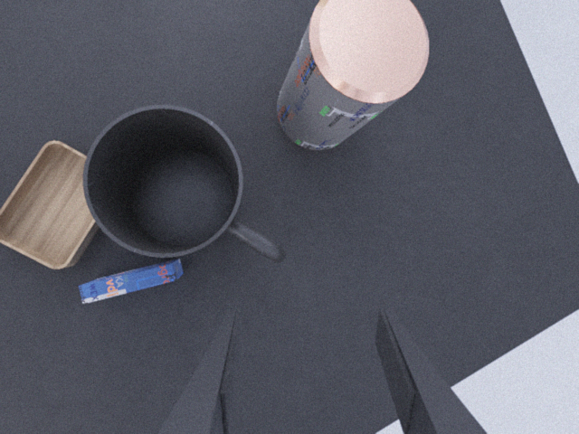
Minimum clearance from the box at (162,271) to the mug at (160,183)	7 mm
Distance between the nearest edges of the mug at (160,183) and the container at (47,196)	5 mm
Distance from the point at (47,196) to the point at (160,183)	79 mm
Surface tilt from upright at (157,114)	0°
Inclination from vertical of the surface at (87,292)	90°
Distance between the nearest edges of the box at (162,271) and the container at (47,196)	20 mm
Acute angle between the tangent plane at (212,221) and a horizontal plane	0°
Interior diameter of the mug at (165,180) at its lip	75 mm
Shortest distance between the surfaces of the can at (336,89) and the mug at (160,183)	55 mm
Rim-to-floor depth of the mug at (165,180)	93 mm
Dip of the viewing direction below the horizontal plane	79°
